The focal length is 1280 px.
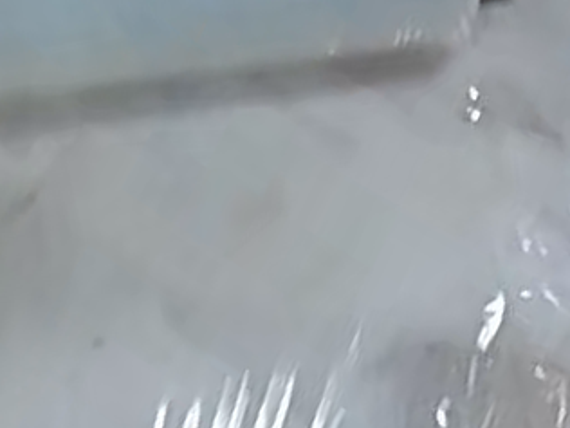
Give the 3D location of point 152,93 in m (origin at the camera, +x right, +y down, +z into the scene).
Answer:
(-0.083, -0.076, 0.800)

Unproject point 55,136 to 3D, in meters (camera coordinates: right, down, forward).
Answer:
(-0.141, -0.048, 0.778)

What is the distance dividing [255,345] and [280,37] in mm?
216

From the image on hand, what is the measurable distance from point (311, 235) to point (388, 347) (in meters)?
0.084

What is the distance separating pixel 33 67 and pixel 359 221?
0.721ft

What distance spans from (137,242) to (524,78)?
26.6 centimetres

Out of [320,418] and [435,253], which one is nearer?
[320,418]

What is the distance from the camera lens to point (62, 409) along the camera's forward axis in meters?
0.665

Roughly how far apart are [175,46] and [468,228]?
0.210 metres

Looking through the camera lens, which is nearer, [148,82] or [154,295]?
[154,295]

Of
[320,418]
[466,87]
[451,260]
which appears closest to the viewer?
[320,418]

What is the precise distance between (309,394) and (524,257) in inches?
5.91

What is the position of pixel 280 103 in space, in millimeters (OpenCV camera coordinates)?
(-3, -69, 804)

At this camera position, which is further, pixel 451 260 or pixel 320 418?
pixel 451 260

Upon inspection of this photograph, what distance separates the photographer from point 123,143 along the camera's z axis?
779mm

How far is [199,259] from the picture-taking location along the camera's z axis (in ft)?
2.405

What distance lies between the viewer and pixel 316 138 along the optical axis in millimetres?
789

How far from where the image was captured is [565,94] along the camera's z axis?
807 mm

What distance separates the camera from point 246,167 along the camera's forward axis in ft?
2.532

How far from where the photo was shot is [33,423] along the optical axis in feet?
2.161

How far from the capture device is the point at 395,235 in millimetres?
743

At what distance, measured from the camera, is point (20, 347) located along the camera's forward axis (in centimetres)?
69.2

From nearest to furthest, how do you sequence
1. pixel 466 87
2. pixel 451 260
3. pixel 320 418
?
pixel 320 418 → pixel 451 260 → pixel 466 87
